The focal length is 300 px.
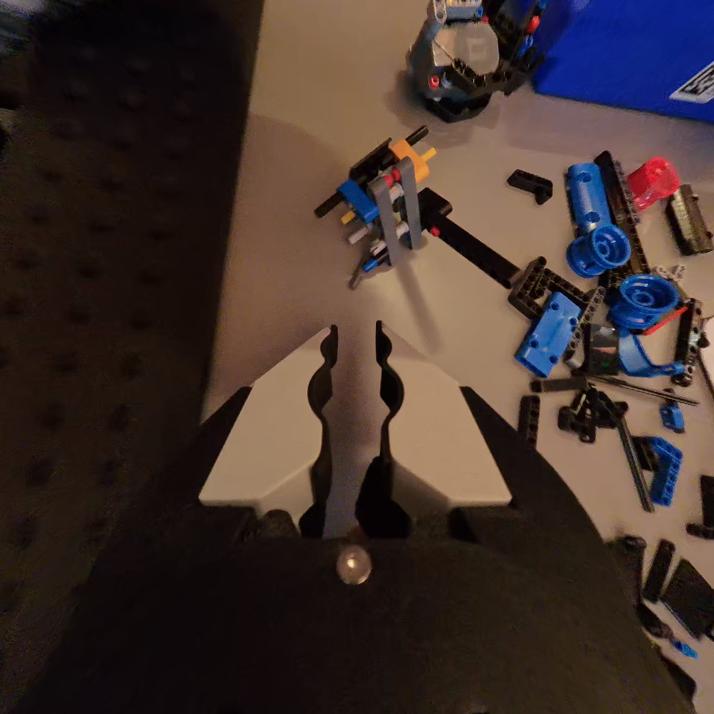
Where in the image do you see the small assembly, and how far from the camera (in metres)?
(386, 205), 0.148 metres

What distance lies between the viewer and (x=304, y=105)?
0.193m

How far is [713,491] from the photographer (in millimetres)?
199

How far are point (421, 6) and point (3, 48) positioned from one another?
26.5 cm

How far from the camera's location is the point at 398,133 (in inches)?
8.06

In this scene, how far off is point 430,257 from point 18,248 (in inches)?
8.07

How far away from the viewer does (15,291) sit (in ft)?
0.413

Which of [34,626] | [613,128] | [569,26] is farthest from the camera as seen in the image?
[613,128]

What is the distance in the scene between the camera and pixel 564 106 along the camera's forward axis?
243 mm

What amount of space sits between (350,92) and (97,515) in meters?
0.273

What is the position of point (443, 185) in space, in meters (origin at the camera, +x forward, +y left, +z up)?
(0.206, -0.059, 0.118)

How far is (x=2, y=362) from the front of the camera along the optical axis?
0.121 m

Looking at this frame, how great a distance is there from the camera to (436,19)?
169mm

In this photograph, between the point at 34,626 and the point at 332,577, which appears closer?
the point at 332,577

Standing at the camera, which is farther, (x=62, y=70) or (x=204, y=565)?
(x=62, y=70)

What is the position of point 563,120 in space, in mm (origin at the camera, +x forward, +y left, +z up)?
(240, -166, 190)

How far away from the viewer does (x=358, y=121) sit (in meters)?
0.200

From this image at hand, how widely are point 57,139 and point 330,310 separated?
0.487ft
